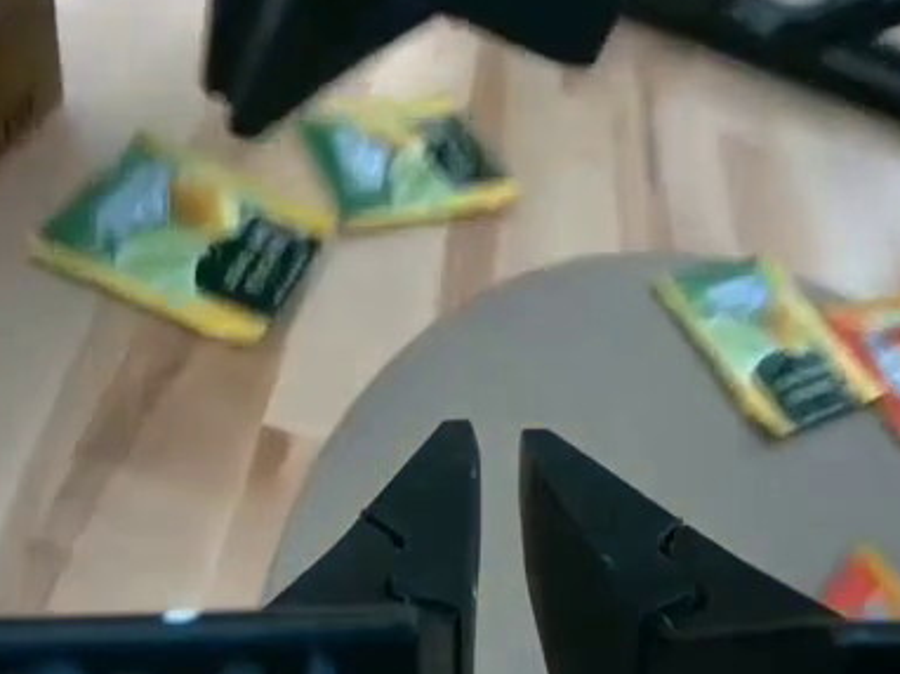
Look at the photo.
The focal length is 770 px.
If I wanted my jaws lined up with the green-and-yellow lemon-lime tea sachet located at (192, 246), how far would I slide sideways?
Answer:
Around 9.0 cm to the left.
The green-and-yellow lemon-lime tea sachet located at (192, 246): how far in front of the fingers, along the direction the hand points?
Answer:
14.3 cm forward.
